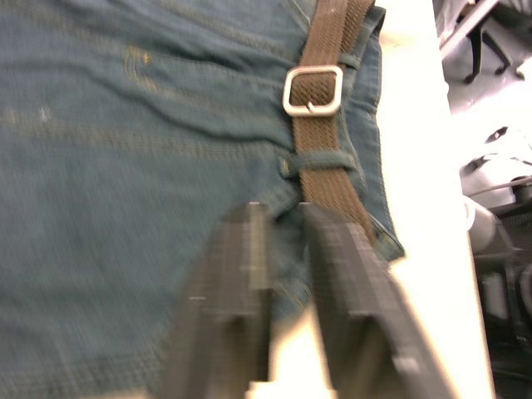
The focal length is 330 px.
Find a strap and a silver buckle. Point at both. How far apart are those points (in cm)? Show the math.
Strap: pixel (311, 87), depth ≈ 21.0 cm
Silver buckle: pixel (309, 110), depth ≈ 20.4 cm
Gap in the image plane ≈ 1.6 cm
Depth gap = 21.0 − 20.4 = 0.6 cm
Total distance = √(gap in the image plane² + depth gap²) = √(1.6² + 0.6²) = 1.7 cm
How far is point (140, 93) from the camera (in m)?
0.204
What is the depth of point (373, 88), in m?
0.274
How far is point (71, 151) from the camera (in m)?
0.180
